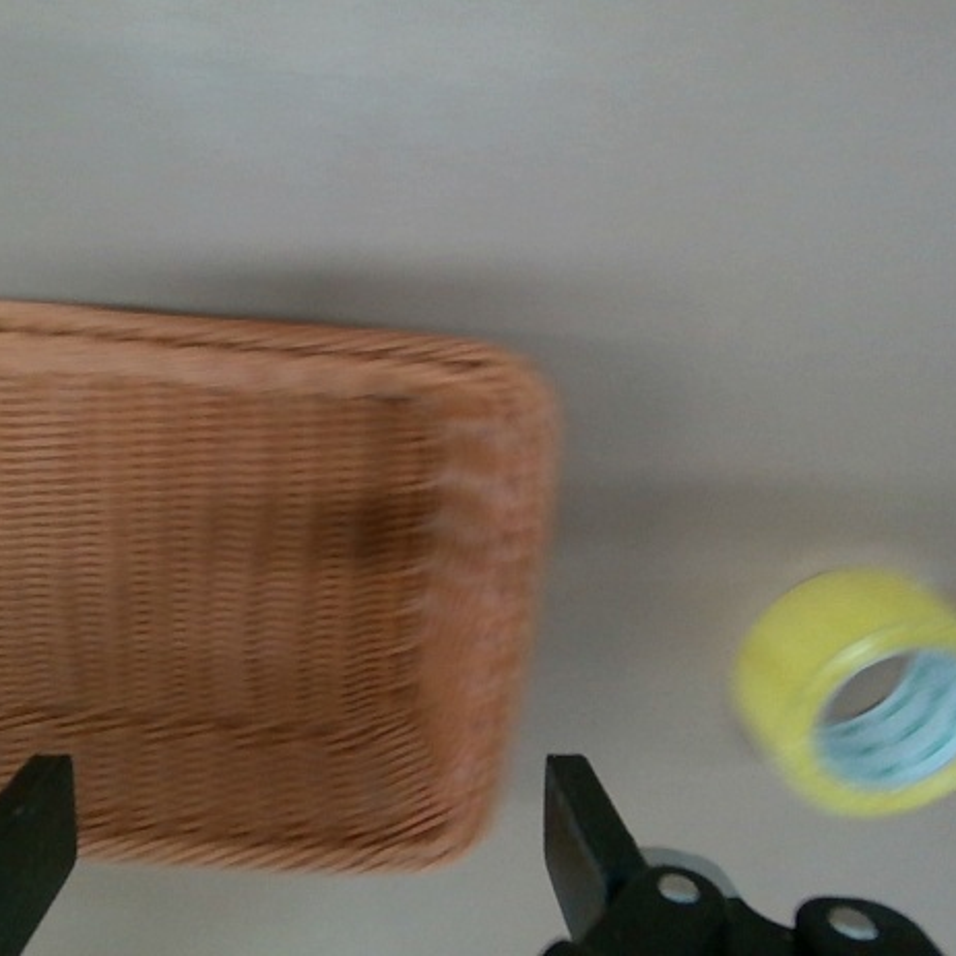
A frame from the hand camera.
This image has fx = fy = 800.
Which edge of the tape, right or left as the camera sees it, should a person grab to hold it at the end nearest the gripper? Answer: Left.
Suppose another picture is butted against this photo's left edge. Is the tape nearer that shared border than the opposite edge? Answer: No.
